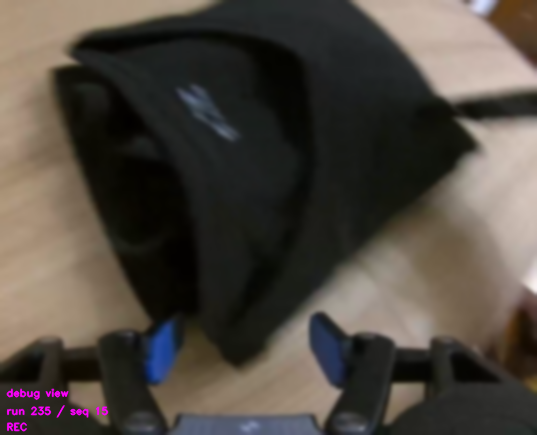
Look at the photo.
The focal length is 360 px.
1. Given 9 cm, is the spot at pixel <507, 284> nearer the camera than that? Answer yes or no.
no
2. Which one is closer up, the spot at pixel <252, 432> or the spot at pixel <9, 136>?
the spot at pixel <252, 432>
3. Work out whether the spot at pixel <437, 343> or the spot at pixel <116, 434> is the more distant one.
the spot at pixel <437, 343>
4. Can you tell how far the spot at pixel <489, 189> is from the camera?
approximately 27.0 cm
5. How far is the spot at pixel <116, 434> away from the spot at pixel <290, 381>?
approximately 13.1 cm
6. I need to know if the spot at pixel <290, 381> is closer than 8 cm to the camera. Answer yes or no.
no
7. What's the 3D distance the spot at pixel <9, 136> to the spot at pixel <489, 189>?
approximately 37.5 cm
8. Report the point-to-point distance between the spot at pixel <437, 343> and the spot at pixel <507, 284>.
approximately 19.7 cm
